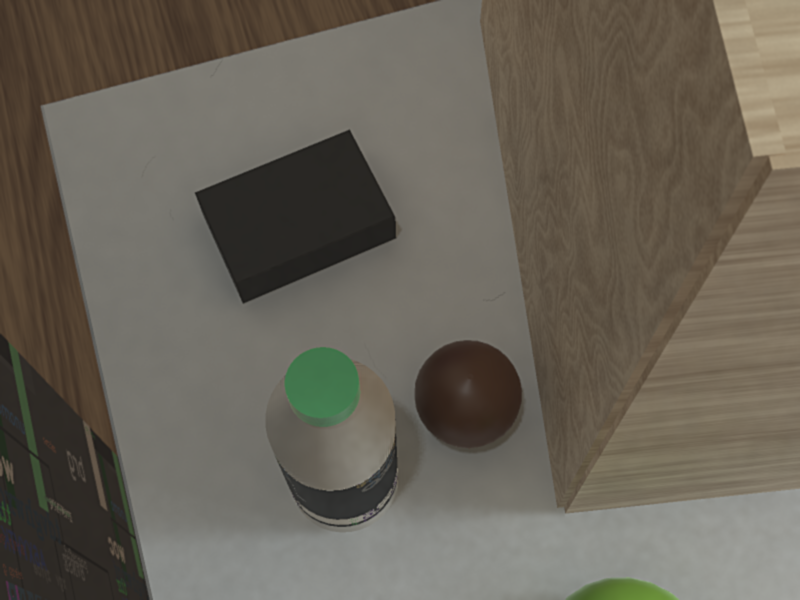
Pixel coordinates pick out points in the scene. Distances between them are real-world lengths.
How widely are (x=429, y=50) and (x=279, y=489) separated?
0.957ft

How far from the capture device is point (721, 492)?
1.930 feet

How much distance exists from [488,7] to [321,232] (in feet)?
0.57

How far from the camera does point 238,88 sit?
0.70 m

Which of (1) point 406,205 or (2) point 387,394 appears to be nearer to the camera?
(2) point 387,394

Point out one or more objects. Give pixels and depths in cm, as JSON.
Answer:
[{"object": "box", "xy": [297, 215], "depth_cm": 63.4}, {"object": "bottle", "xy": [335, 439], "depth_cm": 47.1}]

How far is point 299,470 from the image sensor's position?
48.8 centimetres

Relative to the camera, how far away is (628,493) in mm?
566

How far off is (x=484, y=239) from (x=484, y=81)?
0.11 m

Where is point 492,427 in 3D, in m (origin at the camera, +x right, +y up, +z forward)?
(0.047, -0.065, 0.572)

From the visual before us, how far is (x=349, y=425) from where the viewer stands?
18.50 inches

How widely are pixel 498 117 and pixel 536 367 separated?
15.7 cm

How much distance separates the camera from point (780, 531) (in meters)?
0.59

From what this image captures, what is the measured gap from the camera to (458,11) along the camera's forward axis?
721 mm

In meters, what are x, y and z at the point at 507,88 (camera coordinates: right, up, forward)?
(0.060, 0.118, 0.627)

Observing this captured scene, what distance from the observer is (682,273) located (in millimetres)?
320

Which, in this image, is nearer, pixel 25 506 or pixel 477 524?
pixel 477 524

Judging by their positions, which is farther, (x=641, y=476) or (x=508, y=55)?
(x=508, y=55)
